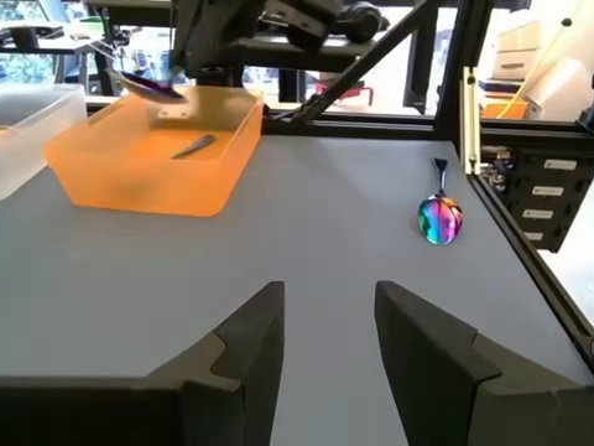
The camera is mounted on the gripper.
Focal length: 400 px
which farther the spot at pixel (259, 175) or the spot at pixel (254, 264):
the spot at pixel (259, 175)
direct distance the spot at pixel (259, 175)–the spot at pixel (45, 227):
9 inches
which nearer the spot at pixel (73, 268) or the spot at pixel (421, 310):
the spot at pixel (421, 310)
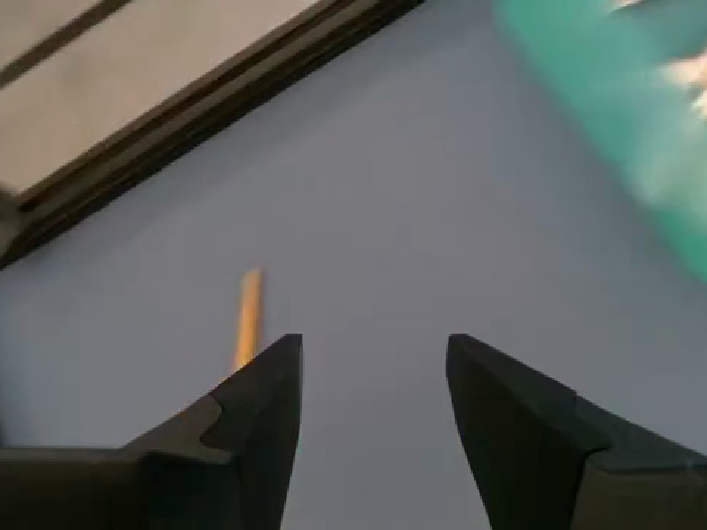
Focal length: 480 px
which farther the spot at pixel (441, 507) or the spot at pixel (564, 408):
the spot at pixel (441, 507)
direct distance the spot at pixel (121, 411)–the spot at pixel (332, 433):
4 inches
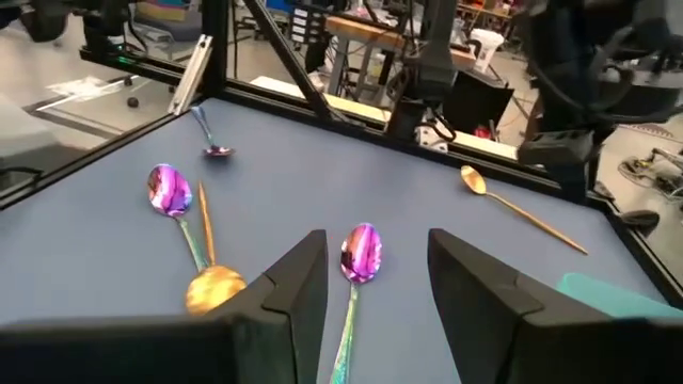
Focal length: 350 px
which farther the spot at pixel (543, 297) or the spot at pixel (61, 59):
the spot at pixel (61, 59)
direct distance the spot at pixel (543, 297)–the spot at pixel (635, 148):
166 inches
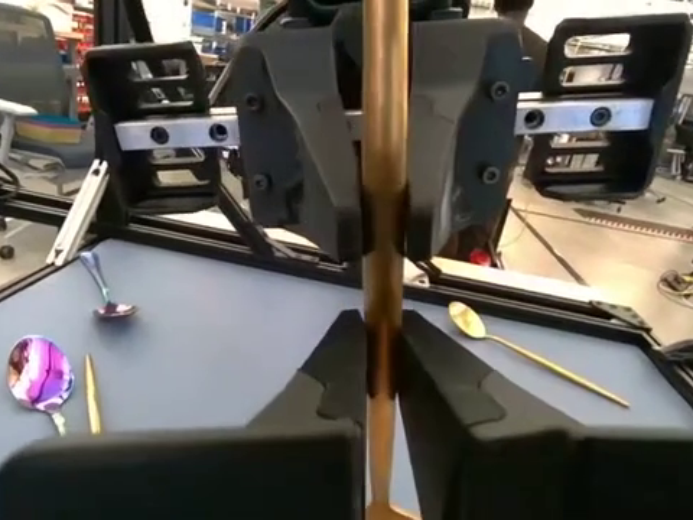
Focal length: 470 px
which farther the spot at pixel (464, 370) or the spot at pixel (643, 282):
the spot at pixel (643, 282)
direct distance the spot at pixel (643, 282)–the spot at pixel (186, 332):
141 inches
